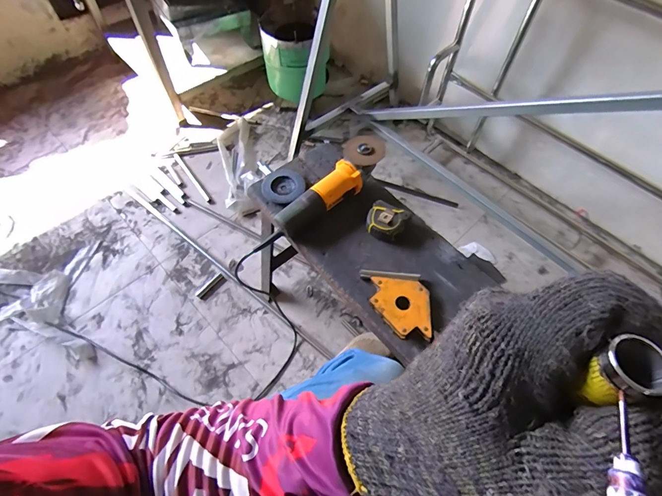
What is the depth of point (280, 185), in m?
0.815
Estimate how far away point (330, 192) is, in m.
0.738
